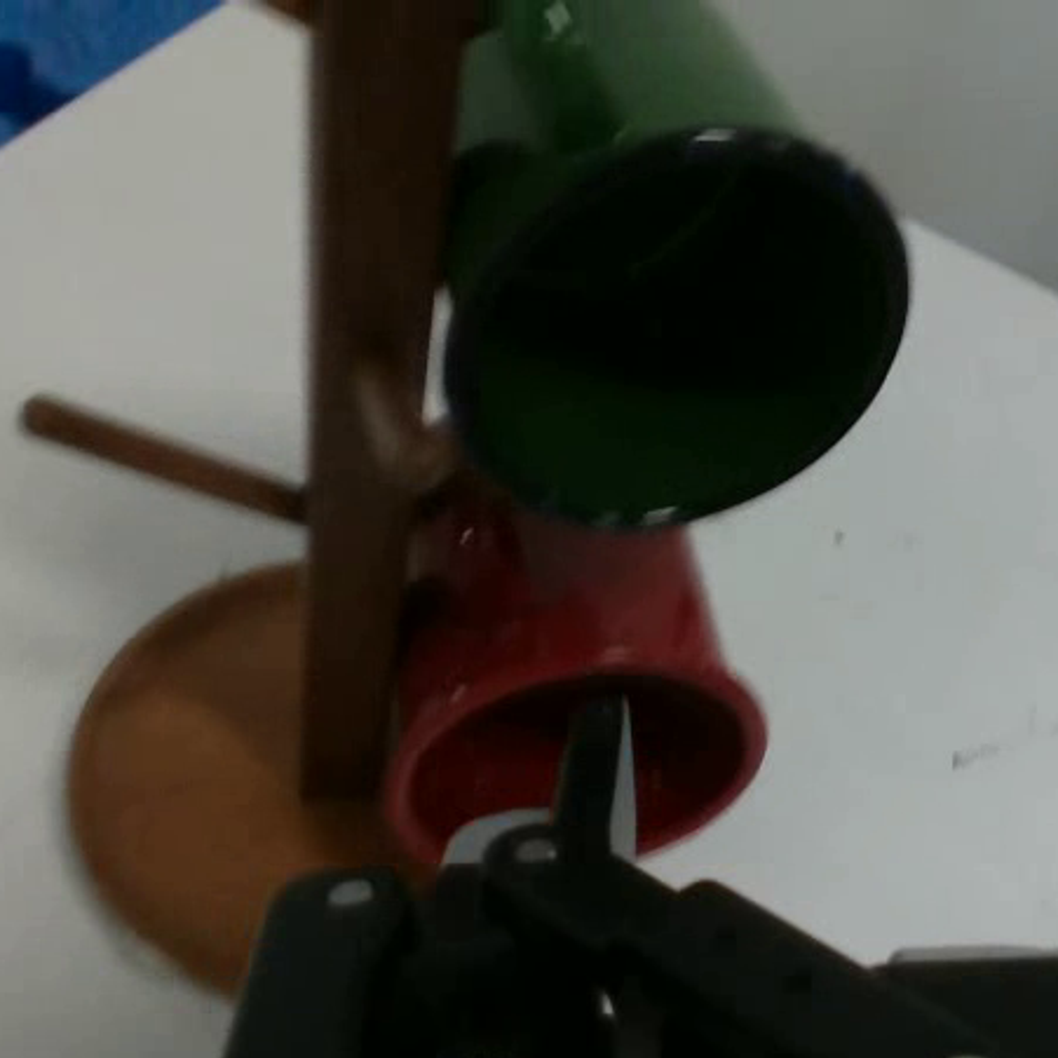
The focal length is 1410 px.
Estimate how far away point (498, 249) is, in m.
0.239
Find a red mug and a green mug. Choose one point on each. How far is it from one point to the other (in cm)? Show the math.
Red mug: pixel (540, 615), depth ≈ 35.5 cm
Green mug: pixel (681, 275), depth ≈ 32.7 cm
Difference in the image plane ≈ 8.7 cm
Depth difference = 35.5 − 32.7 = 2.8 cm
Total distance = √(difference in the image plane² + depth difference²) = √(8.7² + 2.8²) = 9.1 cm
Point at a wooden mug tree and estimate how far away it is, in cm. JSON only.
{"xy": [233, 733], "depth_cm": 44.0}
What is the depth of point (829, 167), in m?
0.242
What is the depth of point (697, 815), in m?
0.407
